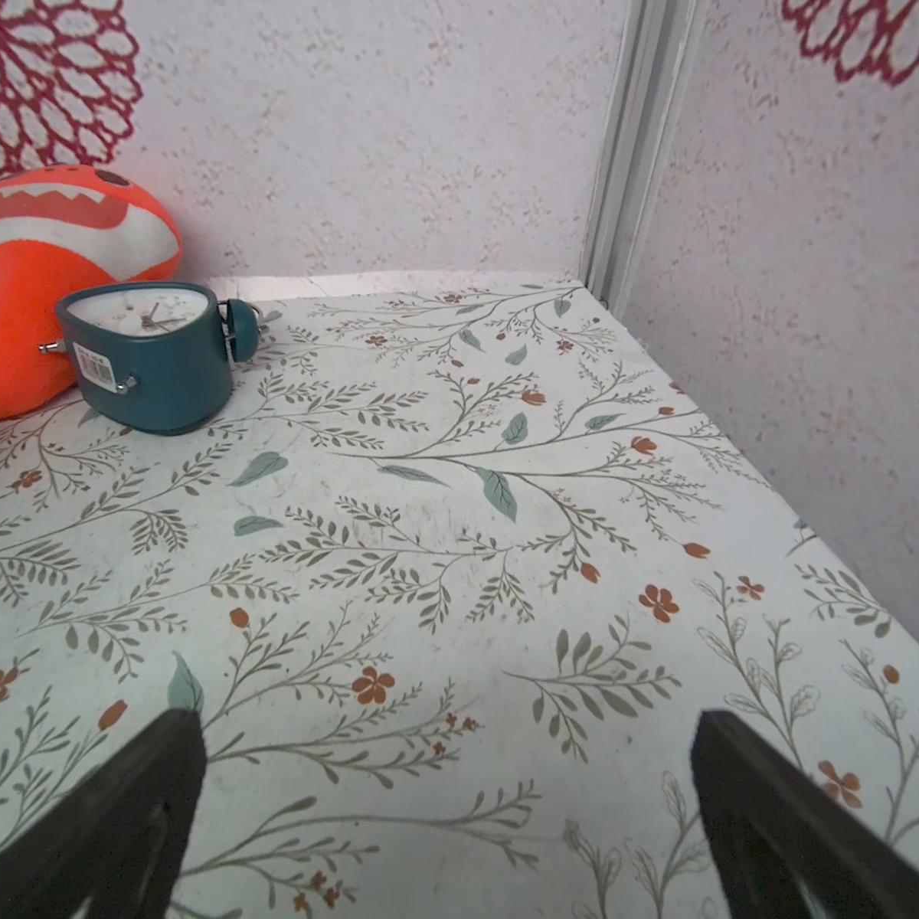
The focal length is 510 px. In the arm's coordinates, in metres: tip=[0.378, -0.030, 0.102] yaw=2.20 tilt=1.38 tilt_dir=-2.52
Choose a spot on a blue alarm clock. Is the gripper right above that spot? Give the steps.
Blue alarm clock: at (151, 342)
Where the gripper would land: (445, 901)
Offset right in the picture ≈ -0.159 m
Offset up in the picture ≈ 0.202 m
Picture right, in the arm's axes = (cos(yaw), sin(yaw)) = (cos(2.20), sin(2.20)) = (-0.589, 0.808)
Picture up, in the arm's axes = (-sin(yaw), cos(yaw)) = (-0.808, -0.589)
Move = offset right × picture right + offset up × picture up = -0.159 × (-0.589, 0.808) + 0.202 × (-0.808, -0.589) = (-0.070, -0.247) m
New position = tip + move = (0.378, -0.030) + (-0.070, -0.247) = (0.308, -0.277) m
Distance to move = √((-0.070)² + (-0.247)²) = 0.257 m
Lined up (within 0.02 m)? 0.257 ≥ 0.02, so no
